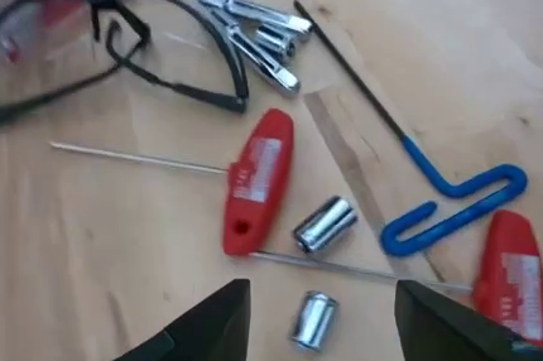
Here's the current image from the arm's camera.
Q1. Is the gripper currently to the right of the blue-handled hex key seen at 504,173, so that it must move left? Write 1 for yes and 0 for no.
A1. 0

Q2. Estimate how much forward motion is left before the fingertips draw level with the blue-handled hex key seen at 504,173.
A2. 9.6 centimeters ahead.

